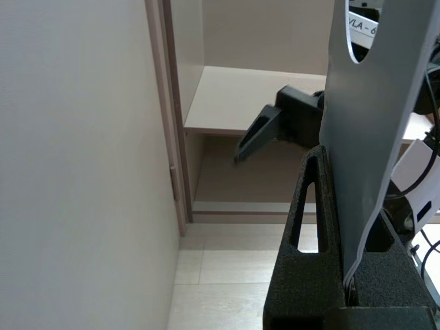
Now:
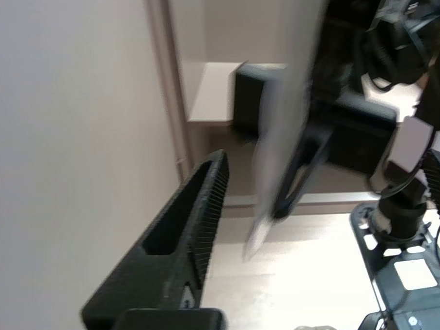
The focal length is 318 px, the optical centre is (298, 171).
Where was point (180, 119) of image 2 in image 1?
[175, 125]
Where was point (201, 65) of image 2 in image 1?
[198, 69]
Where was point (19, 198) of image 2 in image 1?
[8, 225]
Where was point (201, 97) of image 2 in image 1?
[197, 102]
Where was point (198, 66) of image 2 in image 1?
[194, 69]
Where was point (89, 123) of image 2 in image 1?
[84, 139]
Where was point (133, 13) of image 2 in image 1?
[133, 22]
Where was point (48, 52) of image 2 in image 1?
[46, 72]
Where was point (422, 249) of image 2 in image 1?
hidden
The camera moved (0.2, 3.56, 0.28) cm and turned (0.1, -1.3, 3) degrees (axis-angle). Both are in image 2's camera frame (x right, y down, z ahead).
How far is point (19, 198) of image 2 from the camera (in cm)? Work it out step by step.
In image 1: (8, 225)
Lens distortion: small
With the camera's turn undone = (8, 225) rotated by (-0.1, 1.3, -3) degrees = (24, 239)
Shift in y = 239 - 198 = 41 px
Pixels from centre = 239 - 171 = 68 px
Depth = (focal length * move down - pixels from centre * move ahead) / shift = (318 * 3.56 - 68 * 0.28) / 41 = (1132.08 - 19.04) / 41 = 1113.04 / 41 = 27.1 cm
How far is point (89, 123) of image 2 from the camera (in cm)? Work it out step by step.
In image 1: (84, 139)
Lens distortion: small
With the camera's turn undone = (84, 139) rotated by (-0.1, 1.3, -3) degrees = (93, 151)
Shift in y = 151 - 123 = 28 px
Pixels from centre = 151 - 171 = -20 px
Depth = (focal length * move down - pixels from centre * move ahead) / shift = (318 * 3.56 - (-20) * 0.28) / 28 = (1132.08 - (-5.6)) / 28 = 1137.68 / 28 = 40.6 cm
